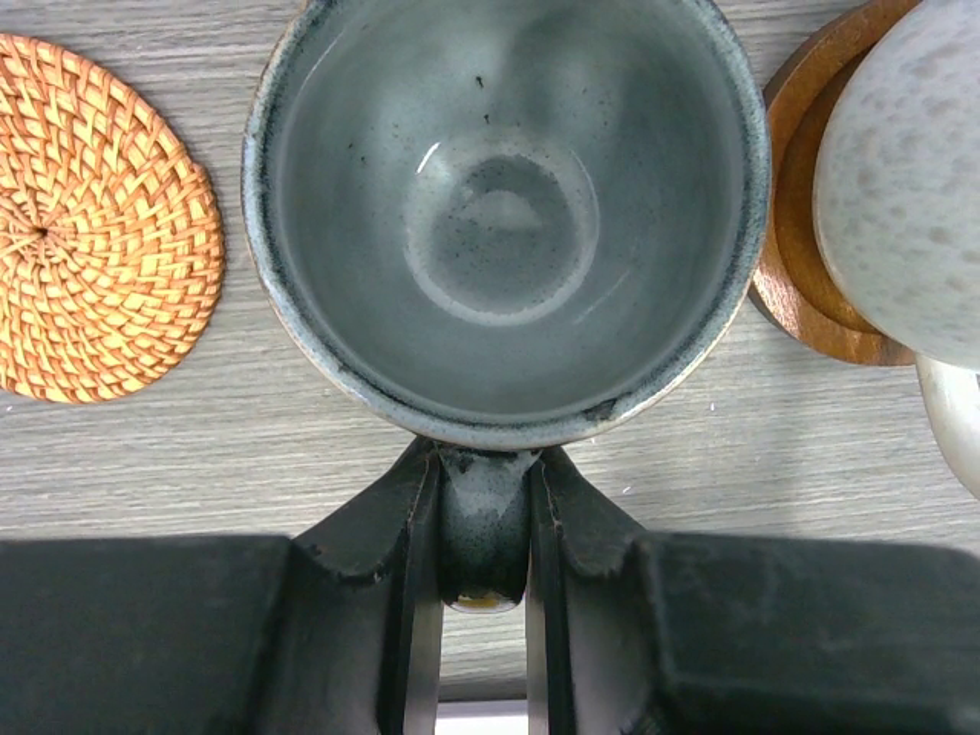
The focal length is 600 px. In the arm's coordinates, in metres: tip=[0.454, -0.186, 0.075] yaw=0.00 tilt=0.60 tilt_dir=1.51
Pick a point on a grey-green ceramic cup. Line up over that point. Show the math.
Grey-green ceramic cup: pixel (506, 198)
Going straight down, the gripper lands at: (475, 374)
Error right in the image: about 0.004 m
Error up in the image: about 0.057 m
Image right, in the arm's axes = (cos(yaw), sin(yaw)) = (cos(0.00), sin(0.00)) = (1.000, 0.000)
Image up, in the arm's axes = (-sin(yaw), cos(yaw)) = (0.000, 1.000)
Move = error right * image right + error up * image up = 0.004 * (1.000, 0.000) + 0.057 * (0.000, 1.000) = (0.004, 0.057) m
Target = tip + move = (0.454, -0.186) + (0.004, 0.057) = (0.458, -0.129) m
Distance to move = sqrt(0.004^2 + 0.057^2) = 0.057 m
Lined up already (within 0.02 m)? 0.057 >= 0.02, so no
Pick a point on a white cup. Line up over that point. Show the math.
White cup: pixel (896, 190)
Going straight down, the gripper lands at: (475, 374)
Error right in the image: about 0.085 m
Error up in the image: about 0.060 m
Image right, in the arm's axes = (cos(yaw), sin(yaw)) = (cos(0.00), sin(0.00)) = (1.000, 0.000)
Image up, in the arm's axes = (-sin(yaw), cos(yaw)) = (0.000, 1.000)
Move = error right * image right + error up * image up = 0.085 * (1.000, 0.000) + 0.060 * (0.000, 1.000) = (0.085, 0.060) m
Target = tip + move = (0.454, -0.186) + (0.085, 0.060) = (0.539, -0.126) m
Distance to move = sqrt(0.085^2 + 0.060^2) = 0.104 m
Lined up already (within 0.02 m)? 0.104 >= 0.02, so no
